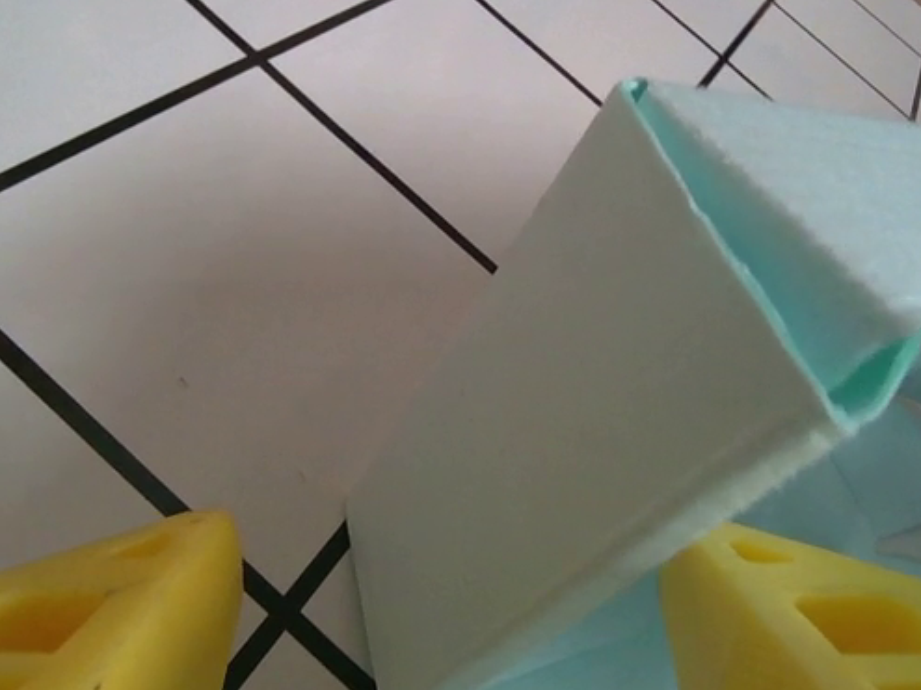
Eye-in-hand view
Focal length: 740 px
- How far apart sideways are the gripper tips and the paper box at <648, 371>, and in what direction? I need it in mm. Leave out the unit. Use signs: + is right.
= +19
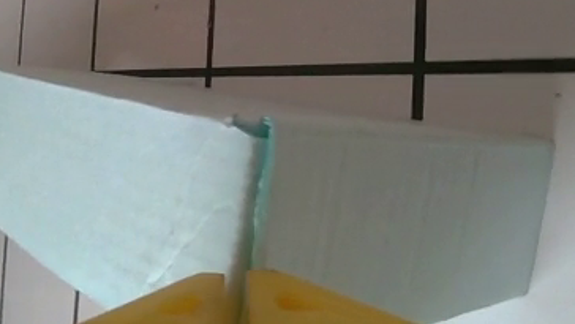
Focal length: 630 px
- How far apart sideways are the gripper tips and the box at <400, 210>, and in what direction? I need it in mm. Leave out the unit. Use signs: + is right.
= +30
